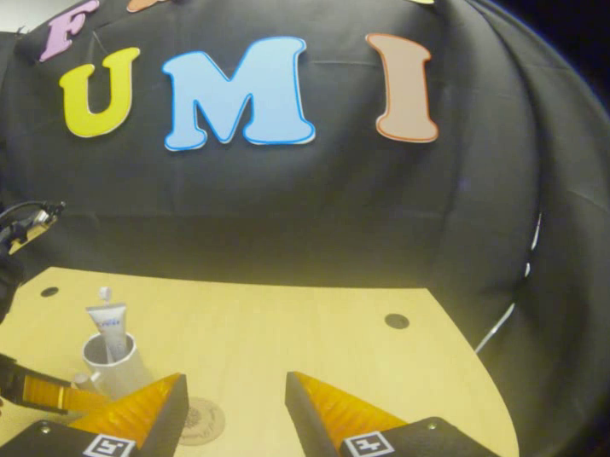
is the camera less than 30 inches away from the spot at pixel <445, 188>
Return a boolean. True
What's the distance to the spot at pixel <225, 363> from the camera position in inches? 13.2
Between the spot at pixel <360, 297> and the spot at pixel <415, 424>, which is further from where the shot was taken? spot at pixel <360, 297>
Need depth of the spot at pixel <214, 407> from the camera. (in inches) 9.7
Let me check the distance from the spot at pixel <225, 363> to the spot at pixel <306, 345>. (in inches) 5.2
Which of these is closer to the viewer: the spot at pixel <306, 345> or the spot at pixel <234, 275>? spot at pixel <306, 345>
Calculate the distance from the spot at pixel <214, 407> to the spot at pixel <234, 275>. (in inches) 15.9
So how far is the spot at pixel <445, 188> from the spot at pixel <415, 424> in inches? 23.2
